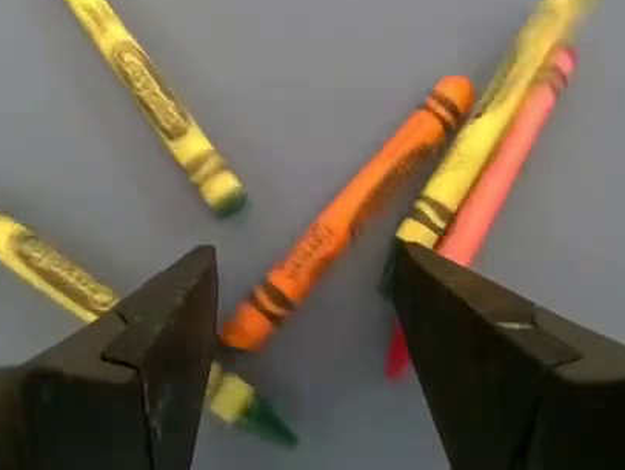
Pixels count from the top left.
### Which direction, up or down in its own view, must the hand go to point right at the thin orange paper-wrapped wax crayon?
Up

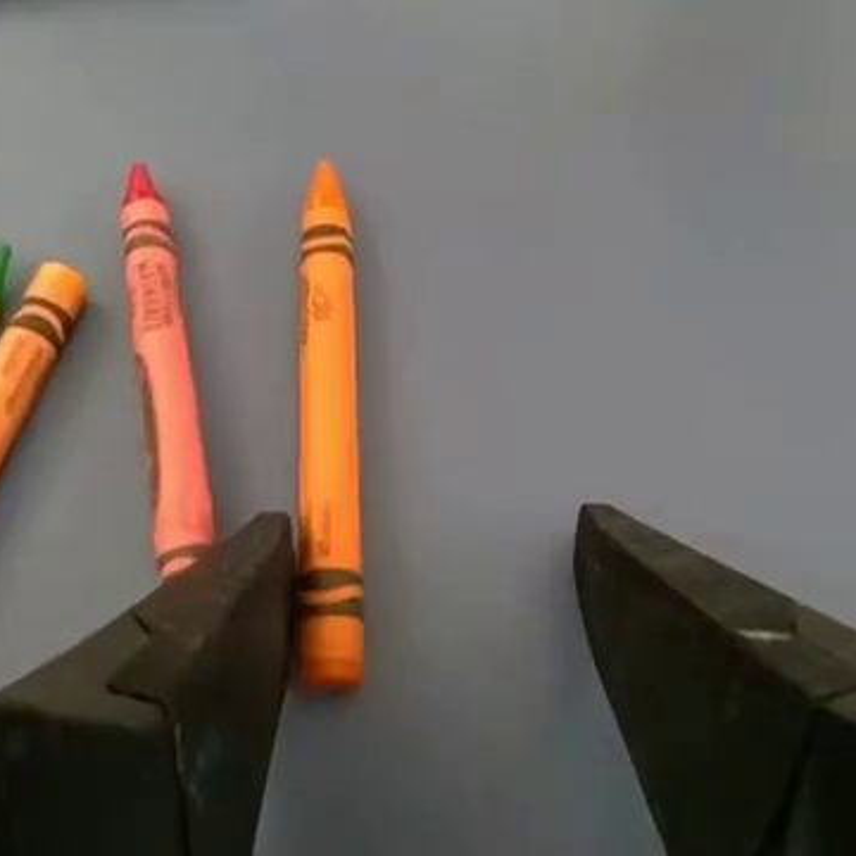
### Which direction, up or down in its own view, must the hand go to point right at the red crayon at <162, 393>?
Up

